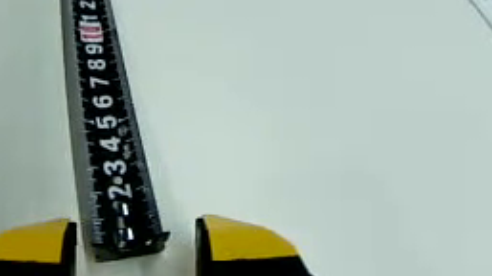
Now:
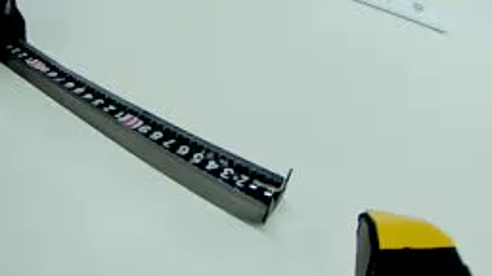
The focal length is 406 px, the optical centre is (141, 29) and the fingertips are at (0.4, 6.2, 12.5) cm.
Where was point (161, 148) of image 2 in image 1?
[83, 82]
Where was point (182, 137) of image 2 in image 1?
[119, 85]
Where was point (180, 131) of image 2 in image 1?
[123, 77]
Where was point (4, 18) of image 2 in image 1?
out of view
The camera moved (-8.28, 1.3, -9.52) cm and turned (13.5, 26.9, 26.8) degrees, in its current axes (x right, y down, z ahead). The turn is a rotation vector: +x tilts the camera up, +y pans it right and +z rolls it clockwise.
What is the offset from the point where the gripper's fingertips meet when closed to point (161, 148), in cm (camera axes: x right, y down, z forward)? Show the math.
Match in image 1: (83, 82)
Lens distortion: small
Without the rotation = (83, 82) rotated by (-13.5, -26.9, -26.8) degrees = (-81, 282)
Parallax in x = -81 − 161 = -242 px
Pixels from centre = -81 − 141 = -222 px
Depth = (focal length × move right − pixels from centre × move ahead) / parallax = (406 × (-8.28) − (-222) × (-9.52)) / (-242) = (-3361.68 − 2113.44) / (-242) = -5475.12 / (-242) = 22.6 cm
Right of the camera ≈ 1.2 cm
Down from the camera ≈ 6.8 cm
From the fingertips = (right, down, depth) − fingertips = (1.2, 6.8, 22.6) − (0.4, 6.2, 12.5) = (0.8, 0.6, 10.1) cm
Is that point where the fingertips would close? no
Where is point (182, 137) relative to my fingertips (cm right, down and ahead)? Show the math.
Match in image 1: (119, 85)
Lens distortion: small
Without the rotation = (119, 85) rotated by (-13.5, -26.9, -26.8) degrees = (-33, 256)
Parallax in x = -33 − 182 = -215 px
Pixels from centre = -33 − 141 = -174 px
Depth = (focal length × move right − pixels from centre × move ahead) / parallax = (406 × (-8.28) − (-174) × (-9.52)) / (-215) = (-3361.68 − 1656.48) / (-215) = -5018.16 / (-215) = 23.3 cm
Right of the camera = (x − centre x) × depth / focal length = (182 − 141) × 23.3 / 406 = 2.4 cm
Down from the camera = (y − centre y) × depth / focal length = (137 − 29) × 23.3 / 406 = 6.2 cm
From the fingertips = (right, down, depth) − fingertips = (2.4, 6.2, 23.3) − (0.4, 6.2, 12.5) = (2.0, 0.0, 10.8) cm
Is that point where the fingertips would close? no
